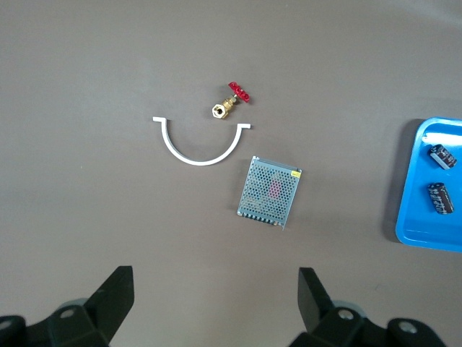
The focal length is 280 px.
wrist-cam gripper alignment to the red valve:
right 22 mm and up 190 mm
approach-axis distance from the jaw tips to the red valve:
387 mm
